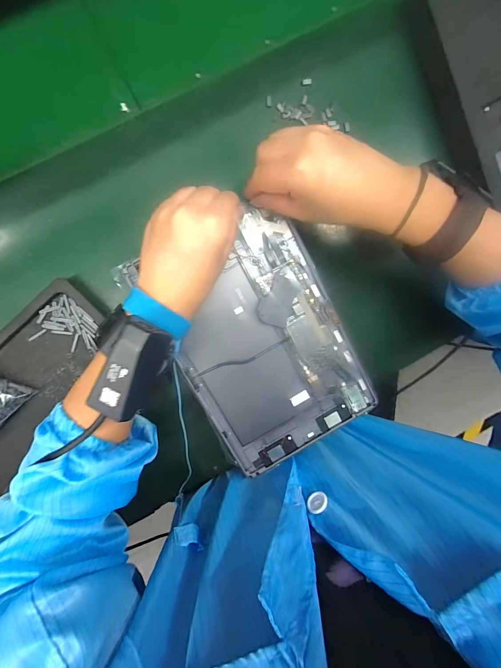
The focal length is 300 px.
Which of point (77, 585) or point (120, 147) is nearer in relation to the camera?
point (77, 585)

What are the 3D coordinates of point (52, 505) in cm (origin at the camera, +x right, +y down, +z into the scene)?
(-13.8, 11.9, 20.7)

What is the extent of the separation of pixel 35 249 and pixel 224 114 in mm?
245

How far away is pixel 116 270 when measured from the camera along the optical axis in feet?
0.925

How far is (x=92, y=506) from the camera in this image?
22.5cm

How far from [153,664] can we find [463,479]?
26.0 cm

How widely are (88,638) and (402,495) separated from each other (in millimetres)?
238

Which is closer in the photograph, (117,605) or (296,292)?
(117,605)

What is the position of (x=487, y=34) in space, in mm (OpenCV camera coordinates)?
(260, -329, 327)

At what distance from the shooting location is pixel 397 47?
32.5cm

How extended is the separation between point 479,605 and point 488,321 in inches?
8.09

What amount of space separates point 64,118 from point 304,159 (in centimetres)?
27.7

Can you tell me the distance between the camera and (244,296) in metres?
0.301

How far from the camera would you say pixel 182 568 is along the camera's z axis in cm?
24.8

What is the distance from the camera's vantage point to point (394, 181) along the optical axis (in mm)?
226

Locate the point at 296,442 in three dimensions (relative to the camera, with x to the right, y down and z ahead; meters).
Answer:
(0.050, 0.119, 0.325)

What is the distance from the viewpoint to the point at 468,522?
21.0cm

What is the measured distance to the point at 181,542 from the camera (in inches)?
10.42

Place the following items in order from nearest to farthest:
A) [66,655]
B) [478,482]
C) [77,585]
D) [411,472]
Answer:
[66,655] < [77,585] < [478,482] < [411,472]

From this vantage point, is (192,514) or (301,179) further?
(192,514)

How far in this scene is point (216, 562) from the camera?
0.237 m

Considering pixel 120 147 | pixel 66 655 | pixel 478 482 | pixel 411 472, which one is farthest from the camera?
pixel 120 147

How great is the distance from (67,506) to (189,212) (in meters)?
0.228
